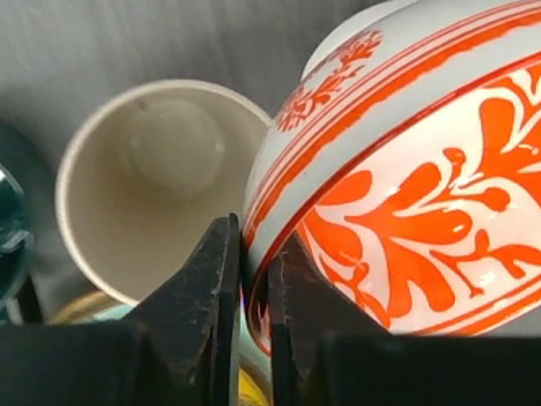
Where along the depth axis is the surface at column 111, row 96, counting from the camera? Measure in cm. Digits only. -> 34.0
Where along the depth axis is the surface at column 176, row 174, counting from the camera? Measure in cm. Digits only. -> 35.7
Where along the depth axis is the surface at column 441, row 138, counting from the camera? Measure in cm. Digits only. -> 17.8
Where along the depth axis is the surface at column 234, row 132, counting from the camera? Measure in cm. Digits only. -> 35.6
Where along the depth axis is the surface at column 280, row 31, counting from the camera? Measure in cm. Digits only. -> 34.9
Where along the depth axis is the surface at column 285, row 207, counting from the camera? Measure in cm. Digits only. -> 11.3
